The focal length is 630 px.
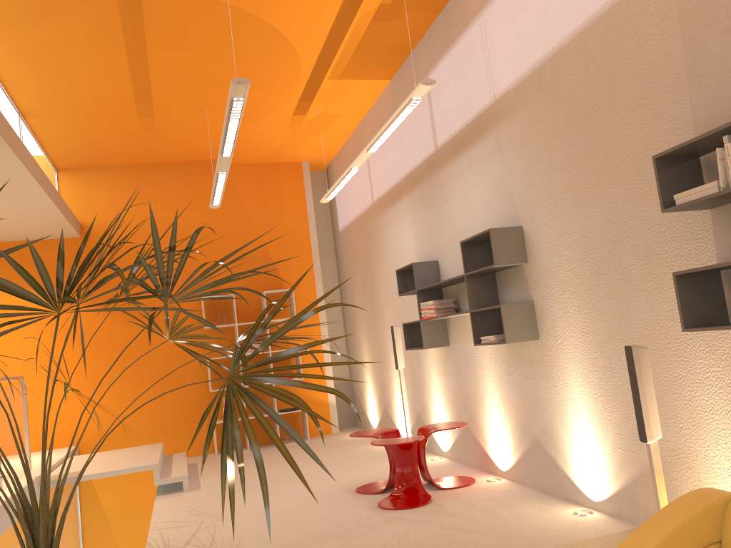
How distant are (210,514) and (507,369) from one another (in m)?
2.55

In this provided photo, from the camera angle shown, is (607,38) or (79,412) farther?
(79,412)

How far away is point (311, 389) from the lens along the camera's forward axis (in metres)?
2.37

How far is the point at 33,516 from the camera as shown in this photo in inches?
116

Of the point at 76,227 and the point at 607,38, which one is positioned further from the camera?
the point at 76,227

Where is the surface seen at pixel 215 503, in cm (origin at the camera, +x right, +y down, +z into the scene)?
(-125, 192, 529)

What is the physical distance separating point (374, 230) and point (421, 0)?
3.01 meters

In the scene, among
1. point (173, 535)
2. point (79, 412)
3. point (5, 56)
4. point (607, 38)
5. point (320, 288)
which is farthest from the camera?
point (320, 288)

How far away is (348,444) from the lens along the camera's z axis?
7536 millimetres

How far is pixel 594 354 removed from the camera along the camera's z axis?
3743mm

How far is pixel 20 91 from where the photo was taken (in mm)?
5855

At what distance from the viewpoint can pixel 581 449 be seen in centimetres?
395

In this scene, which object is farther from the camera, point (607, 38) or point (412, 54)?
point (412, 54)

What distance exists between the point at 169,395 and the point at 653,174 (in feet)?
22.0

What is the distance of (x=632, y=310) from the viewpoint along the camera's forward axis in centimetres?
340

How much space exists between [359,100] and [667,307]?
471 cm

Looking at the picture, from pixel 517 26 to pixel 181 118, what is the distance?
4071 millimetres

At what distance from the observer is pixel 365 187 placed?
7.78 metres

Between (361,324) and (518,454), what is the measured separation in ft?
13.0

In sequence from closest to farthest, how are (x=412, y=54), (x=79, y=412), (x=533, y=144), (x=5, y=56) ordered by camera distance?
1. (x=533, y=144)
2. (x=5, y=56)
3. (x=412, y=54)
4. (x=79, y=412)

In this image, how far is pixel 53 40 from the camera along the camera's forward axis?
16.5ft

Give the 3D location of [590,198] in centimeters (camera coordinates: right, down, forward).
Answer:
(130, -44, 365)

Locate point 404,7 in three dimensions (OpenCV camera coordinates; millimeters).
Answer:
(319, -2185, 5187)
